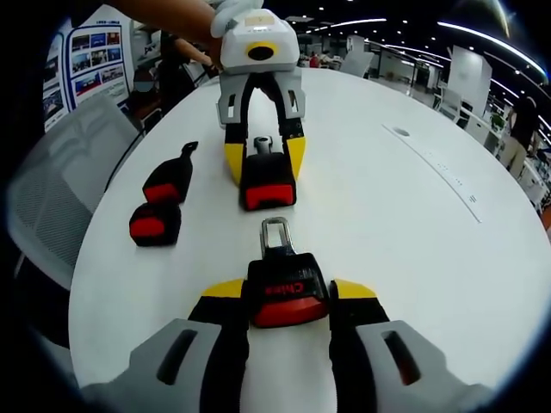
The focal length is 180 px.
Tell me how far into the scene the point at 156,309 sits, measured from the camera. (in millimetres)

The point at 156,309 sits about 104 millimetres away.

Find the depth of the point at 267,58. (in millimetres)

Maybe 134 millimetres.

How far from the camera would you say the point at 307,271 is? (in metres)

Depth: 0.111 metres.

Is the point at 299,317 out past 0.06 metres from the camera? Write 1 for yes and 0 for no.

1

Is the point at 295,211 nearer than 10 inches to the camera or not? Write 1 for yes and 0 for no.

1

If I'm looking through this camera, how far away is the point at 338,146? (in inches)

Depth: 10.6 inches.

